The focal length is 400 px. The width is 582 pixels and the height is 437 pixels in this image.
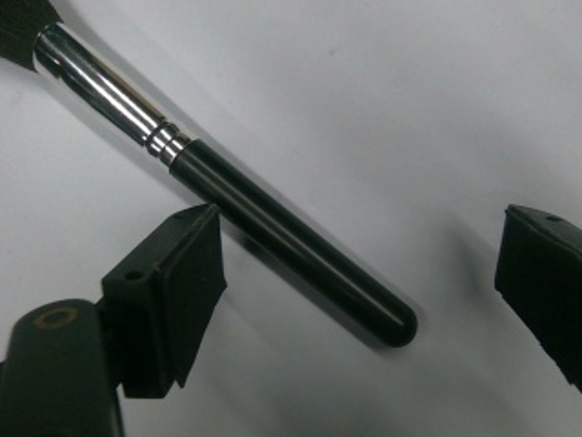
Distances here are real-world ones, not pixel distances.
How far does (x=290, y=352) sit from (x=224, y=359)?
0.018 m

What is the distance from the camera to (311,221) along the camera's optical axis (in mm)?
110

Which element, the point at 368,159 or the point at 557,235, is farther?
the point at 368,159

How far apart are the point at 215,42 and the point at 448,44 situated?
2.64 inches

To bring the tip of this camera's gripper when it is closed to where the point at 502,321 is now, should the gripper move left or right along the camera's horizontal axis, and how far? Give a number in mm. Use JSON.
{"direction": "right", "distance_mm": 40}

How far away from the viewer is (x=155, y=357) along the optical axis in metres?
0.064

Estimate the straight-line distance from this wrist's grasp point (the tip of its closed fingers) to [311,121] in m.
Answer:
0.037

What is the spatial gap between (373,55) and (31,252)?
0.362 ft

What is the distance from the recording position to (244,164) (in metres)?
0.113

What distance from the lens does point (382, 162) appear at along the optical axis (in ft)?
0.361

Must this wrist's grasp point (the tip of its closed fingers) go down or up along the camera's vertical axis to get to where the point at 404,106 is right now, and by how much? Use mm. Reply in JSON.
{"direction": "up", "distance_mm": 38}

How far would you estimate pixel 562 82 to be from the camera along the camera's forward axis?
107 mm

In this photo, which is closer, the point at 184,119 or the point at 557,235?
the point at 557,235

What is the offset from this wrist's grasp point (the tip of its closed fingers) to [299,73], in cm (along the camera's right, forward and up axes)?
(-1.7, 0.2, 4.8)

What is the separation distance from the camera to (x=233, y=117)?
0.114 m

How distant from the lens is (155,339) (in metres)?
0.064

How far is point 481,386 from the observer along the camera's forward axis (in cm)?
10.4

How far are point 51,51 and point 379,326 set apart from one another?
0.344ft

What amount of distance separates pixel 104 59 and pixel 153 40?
0.056 ft

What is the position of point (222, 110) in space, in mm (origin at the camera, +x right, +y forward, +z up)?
(-19, 114, 31)

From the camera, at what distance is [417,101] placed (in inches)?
4.33

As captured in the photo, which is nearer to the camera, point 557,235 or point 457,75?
point 557,235

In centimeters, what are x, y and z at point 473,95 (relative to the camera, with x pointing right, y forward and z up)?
(5.3, 10.9, 3.5)

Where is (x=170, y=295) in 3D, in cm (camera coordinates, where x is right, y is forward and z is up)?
(-1.9, 6.7, -1.3)

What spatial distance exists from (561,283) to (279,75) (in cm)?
8.7
